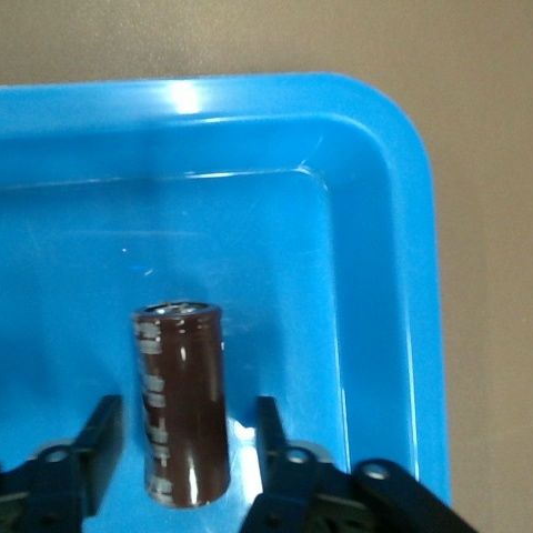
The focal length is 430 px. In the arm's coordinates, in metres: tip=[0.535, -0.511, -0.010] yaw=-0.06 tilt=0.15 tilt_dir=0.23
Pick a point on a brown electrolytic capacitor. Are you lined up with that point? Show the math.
Brown electrolytic capacitor: at (178, 333)
Spot straight below the gripper: (187, 434)
Gap right in the picture ~ -0.004 m
Gap up in the picture ~ 0.045 m
Picture right, in the arm's axes = (cos(yaw), sin(yaw)) = (cos(-0.06), sin(-0.06)) = (0.998, -0.060)
Picture up, in the arm's axes = (-sin(yaw), cos(yaw)) = (0.060, 0.998)
Move = gap right * picture right + gap up * picture up = -0.004 * (0.998, -0.060) + 0.045 * (0.060, 0.998) = (-0.001, 0.045) m
Goal = tip + move = (0.535, -0.511) + (-0.001, 0.045) = (0.534, -0.466) m
Distance to move = sqrt((-0.001)**2 + 0.045**2) = 0.045 m
Lined up (within 0.02 m)? 0.045 >= 0.02, so no
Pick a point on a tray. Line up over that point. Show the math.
Tray: at (27, 215)
Spot straight below the gripper: (187, 434)
Gap right in the picture ~ -0.054 m
Gap up in the picture ~ 0.083 m
Picture right, in the arm's axes = (cos(yaw), sin(yaw)) = (cos(-0.06), sin(-0.06)) = (0.998, -0.060)
Picture up, in the arm's axes = (-sin(yaw), cos(yaw)) = (0.060, 0.998)
Move = gap right * picture right + gap up * picture up = -0.054 * (0.998, -0.060) + 0.083 * (0.060, 0.998) = (-0.049, 0.086) m
Goal = tip + move = (0.535, -0.511) + (-0.049, 0.086) = (0.486, -0.425) m
Distance to move = sqrt((-0.049)**2 + 0.086**2) = 0.099 m
Lined up to begin with (within 0.02 m)? 0.099 >= 0.02, so no
